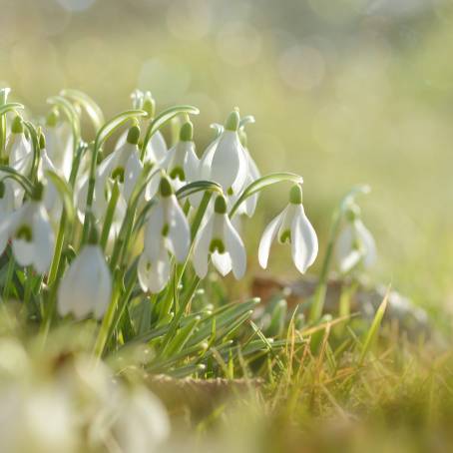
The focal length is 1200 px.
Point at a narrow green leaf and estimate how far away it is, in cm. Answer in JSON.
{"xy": [374, 328], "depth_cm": 41.3}
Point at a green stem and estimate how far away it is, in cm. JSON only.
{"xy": [57, 249], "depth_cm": 38.1}
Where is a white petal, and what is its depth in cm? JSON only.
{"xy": [302, 240], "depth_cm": 37.5}
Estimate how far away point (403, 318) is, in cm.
55.0
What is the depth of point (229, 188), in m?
0.386
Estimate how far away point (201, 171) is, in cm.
38.4
